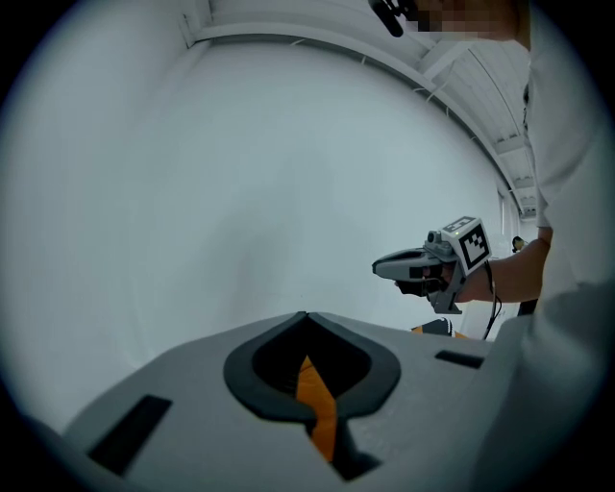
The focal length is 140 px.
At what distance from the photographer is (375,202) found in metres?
0.726

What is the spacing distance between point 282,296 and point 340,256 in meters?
0.335

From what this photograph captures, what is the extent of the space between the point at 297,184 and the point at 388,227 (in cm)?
54.4

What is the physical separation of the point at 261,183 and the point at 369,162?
60.0 centimetres

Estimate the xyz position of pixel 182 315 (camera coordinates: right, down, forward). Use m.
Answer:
(-0.607, 0.353, 0.543)

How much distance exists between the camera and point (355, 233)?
70.3 cm

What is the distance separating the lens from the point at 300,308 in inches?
25.69

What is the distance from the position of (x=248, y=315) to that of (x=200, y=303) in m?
0.237

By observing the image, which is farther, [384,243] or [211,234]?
[384,243]

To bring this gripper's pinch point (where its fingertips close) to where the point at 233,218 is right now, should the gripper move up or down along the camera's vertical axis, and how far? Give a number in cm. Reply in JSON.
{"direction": "up", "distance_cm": 16.5}

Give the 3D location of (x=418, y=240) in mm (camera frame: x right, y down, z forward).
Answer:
(719, -21, 790)

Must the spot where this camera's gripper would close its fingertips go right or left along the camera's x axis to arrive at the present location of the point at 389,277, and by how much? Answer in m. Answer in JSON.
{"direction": "right", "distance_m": 0.118}

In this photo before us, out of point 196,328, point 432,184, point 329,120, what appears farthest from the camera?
point 432,184

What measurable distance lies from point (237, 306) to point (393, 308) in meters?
0.863

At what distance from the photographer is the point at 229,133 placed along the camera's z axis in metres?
0.580

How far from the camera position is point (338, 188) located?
2.253 feet

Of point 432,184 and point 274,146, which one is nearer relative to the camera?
point 274,146

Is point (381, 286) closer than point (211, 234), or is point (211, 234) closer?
point (211, 234)

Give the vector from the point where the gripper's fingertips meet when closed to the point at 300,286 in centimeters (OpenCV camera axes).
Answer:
(-3.3, 14.4, 54.3)

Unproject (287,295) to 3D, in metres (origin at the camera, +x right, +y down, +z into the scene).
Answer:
(-0.082, 0.237, 0.642)

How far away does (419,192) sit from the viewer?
31.36 inches

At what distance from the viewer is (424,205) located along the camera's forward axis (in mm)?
803

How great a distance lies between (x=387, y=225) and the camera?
29.19 inches

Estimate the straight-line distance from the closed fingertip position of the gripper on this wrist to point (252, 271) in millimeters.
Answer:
562

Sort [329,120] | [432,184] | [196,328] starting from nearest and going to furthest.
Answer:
[196,328], [329,120], [432,184]

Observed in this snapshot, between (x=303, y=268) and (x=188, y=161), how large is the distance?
77.1 cm

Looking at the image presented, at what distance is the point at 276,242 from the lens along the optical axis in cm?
63.1
